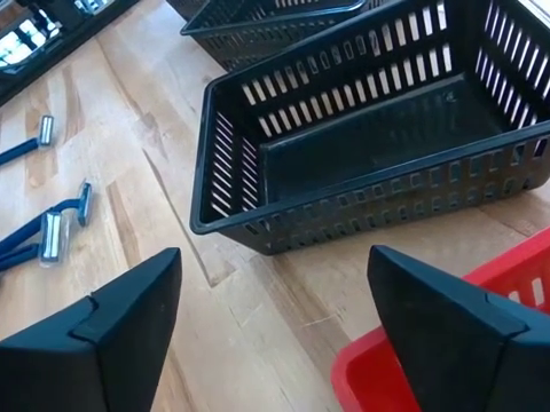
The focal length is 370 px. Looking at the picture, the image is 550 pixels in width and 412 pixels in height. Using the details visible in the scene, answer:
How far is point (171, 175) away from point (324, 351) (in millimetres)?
177

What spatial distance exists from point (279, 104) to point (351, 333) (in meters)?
0.138

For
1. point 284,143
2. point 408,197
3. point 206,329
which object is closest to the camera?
point 408,197

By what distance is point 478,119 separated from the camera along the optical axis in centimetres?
19.9

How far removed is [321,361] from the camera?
0.162 metres

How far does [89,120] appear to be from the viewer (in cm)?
40.1

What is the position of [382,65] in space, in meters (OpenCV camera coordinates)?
(0.061, -0.080, 0.216)

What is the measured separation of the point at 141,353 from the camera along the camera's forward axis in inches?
2.92

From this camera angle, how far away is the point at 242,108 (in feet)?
0.749

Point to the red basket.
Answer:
[386,361]

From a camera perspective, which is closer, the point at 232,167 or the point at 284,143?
the point at 232,167

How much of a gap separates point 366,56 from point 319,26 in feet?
0.130

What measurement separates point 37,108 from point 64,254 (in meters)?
0.339

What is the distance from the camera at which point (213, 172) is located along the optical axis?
18.3 cm

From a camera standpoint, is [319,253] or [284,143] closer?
[319,253]

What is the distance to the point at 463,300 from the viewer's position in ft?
0.251

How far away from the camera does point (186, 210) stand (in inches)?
9.87

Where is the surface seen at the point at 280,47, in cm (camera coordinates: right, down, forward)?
(0.3, -11.3, 26.5)
